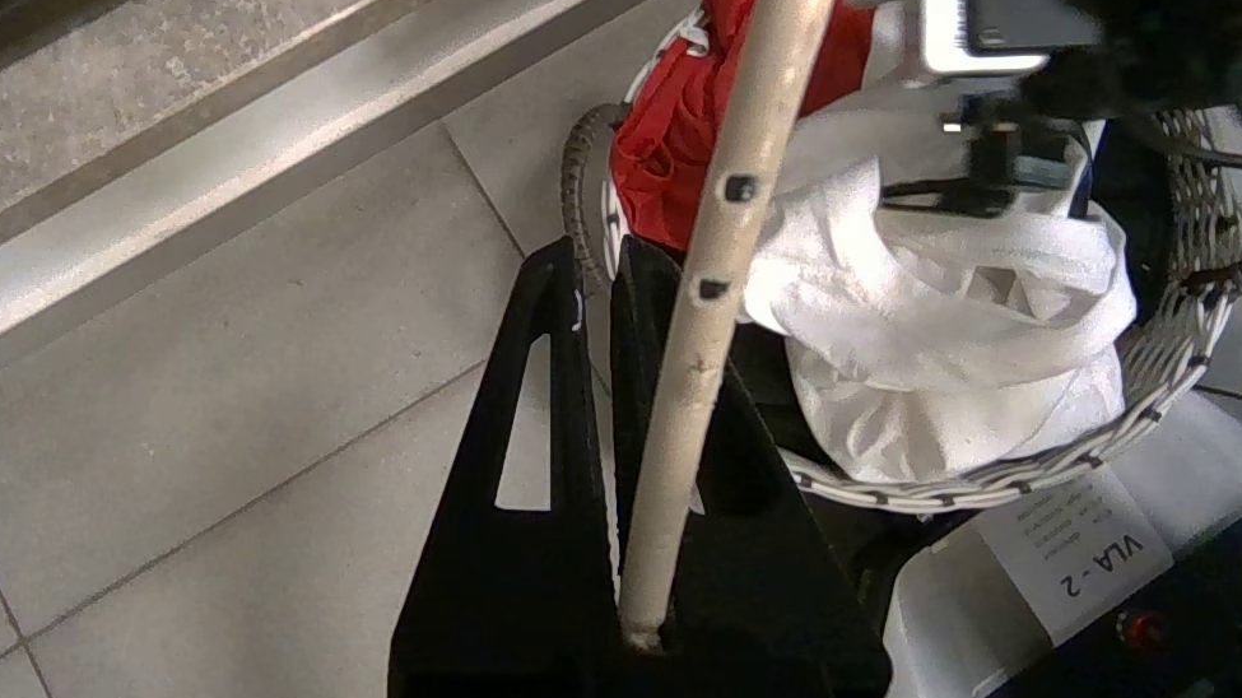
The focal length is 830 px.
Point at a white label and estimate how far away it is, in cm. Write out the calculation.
Pixel: (1068, 549)
Edges: (1014, 584), (1135, 503)
Apparent span = √((1135 - 1014)² + (584 - 503)²) = 146 px
Actual span ≈ 9.9 cm
Distance from the camera = focal length · actual span / apparent span = 830 · 9.9 / 146 = 56.3 cm
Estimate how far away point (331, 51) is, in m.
0.609
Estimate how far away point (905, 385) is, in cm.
41.5
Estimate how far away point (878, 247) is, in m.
0.415
